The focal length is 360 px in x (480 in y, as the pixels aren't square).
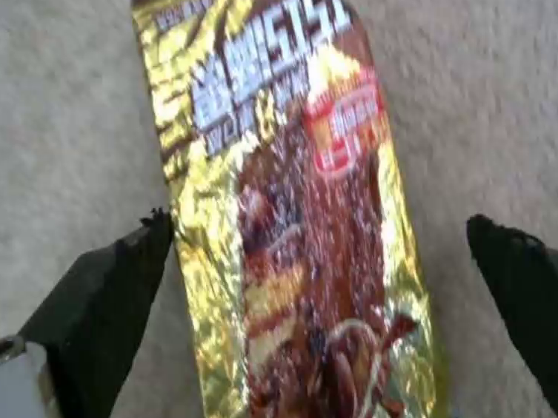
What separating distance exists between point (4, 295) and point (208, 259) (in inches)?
3.43

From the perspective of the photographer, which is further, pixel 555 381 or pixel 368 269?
pixel 368 269

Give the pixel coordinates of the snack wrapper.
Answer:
(300, 255)

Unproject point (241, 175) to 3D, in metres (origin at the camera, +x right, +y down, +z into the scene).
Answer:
(-0.012, -0.008, 0.120)

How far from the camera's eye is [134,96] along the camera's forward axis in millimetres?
149

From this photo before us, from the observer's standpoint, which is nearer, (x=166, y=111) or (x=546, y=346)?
(x=546, y=346)

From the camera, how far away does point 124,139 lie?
14.7 cm

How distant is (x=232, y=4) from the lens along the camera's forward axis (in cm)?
12.6

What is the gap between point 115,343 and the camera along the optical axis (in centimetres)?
8.8

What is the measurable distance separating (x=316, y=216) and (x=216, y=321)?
41 millimetres

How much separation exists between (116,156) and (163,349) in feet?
0.20

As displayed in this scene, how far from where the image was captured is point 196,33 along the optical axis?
0.414 feet

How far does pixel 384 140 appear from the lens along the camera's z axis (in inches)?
4.65

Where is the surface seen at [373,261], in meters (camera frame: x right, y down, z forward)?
(0.030, 0.013, 0.114)

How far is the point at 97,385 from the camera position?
8.0 centimetres

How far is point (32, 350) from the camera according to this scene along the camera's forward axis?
69 mm

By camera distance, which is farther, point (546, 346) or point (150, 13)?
point (150, 13)

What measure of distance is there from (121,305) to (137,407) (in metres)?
0.06
